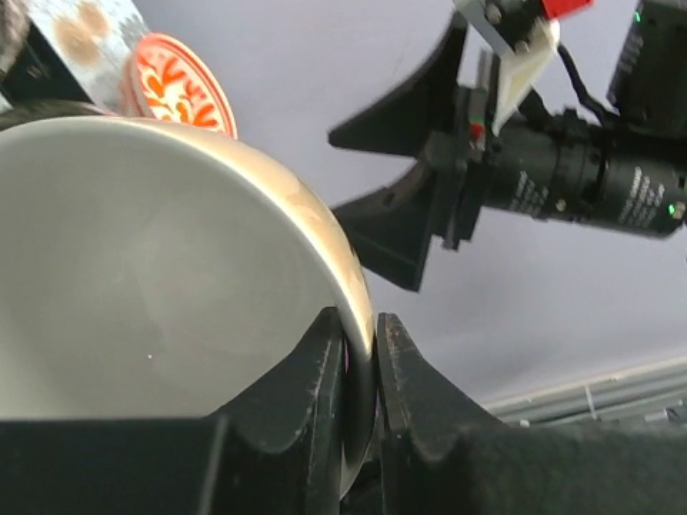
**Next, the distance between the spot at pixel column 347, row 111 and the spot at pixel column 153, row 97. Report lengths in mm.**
206 millimetres

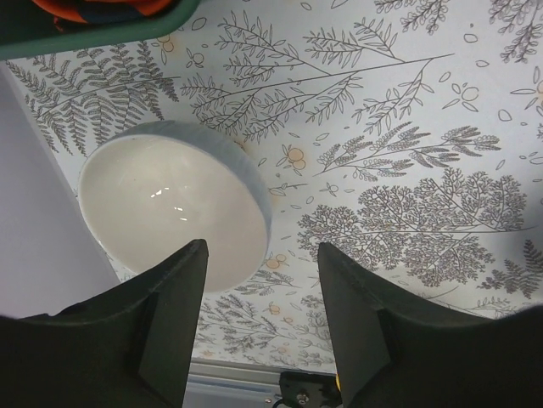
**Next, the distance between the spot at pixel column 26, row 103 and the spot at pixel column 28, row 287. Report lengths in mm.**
165 millimetres

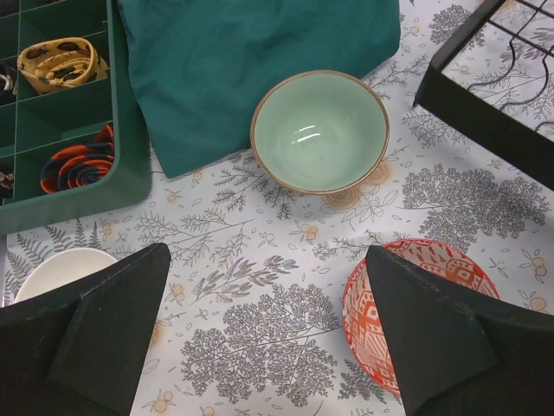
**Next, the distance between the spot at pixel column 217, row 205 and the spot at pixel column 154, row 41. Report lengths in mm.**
193 millimetres

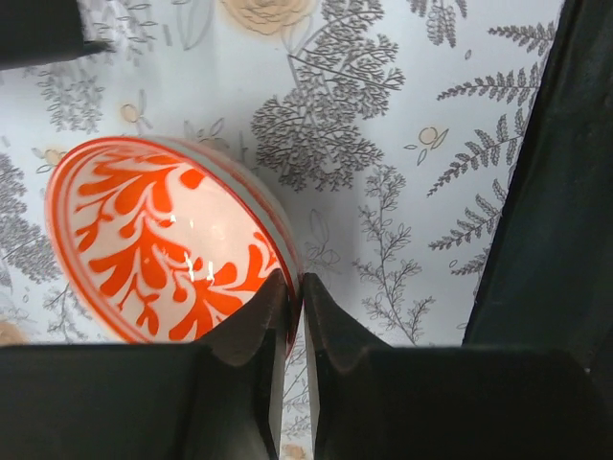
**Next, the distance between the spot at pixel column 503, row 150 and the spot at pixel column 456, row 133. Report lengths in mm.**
21 millimetres

